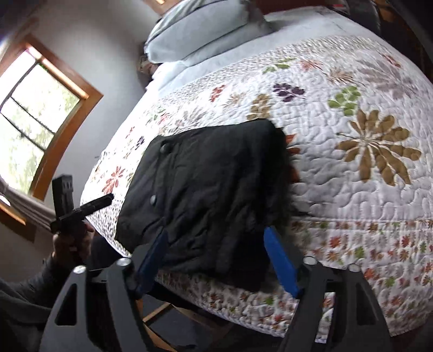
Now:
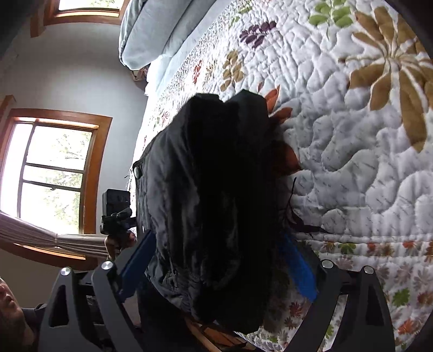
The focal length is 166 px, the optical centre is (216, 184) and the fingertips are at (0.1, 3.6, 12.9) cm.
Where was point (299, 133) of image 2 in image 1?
[303, 163]
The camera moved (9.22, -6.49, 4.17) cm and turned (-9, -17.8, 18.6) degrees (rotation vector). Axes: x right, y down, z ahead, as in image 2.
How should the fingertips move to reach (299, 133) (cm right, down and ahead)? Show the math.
Same point in image 1: (303, 163)
Lens distortion: too large to triangulate
Estimated depth ≈ 11.3 cm
Right of the camera ≈ 6.5 cm
Down from the camera ≈ -3.9 cm
From the fingertips = (right, down, depth) - fingertips = (6.5, -3.9, 11.3) - (0.1, 3.6, 12.9) = (6.4, -7.5, -1.6) cm
Between the fingers? no
